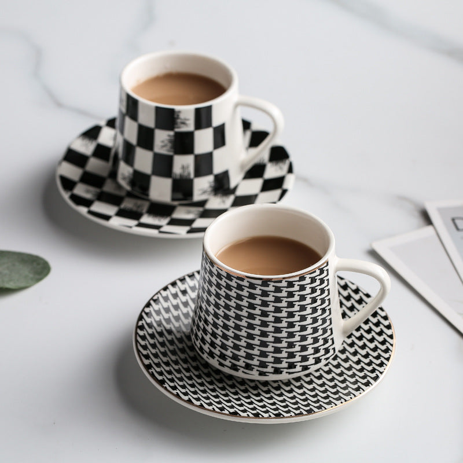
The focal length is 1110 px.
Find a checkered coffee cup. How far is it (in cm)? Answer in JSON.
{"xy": [184, 133], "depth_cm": 71.8}
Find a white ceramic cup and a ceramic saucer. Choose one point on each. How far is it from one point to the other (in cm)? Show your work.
White ceramic cup: pixel (274, 301), depth ≈ 58.2 cm
Ceramic saucer: pixel (256, 396), depth ≈ 59.7 cm
Difference in the image plane ≈ 5.3 cm
Depth difference = 59.7 - 58.2 = 1.5 cm
Straight-line distance = √(difference in the image plane² + depth difference²) = √(5.3² + 1.5²) = 5.5 cm
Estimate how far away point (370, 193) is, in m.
0.787
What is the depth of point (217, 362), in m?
0.611
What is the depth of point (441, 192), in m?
0.787
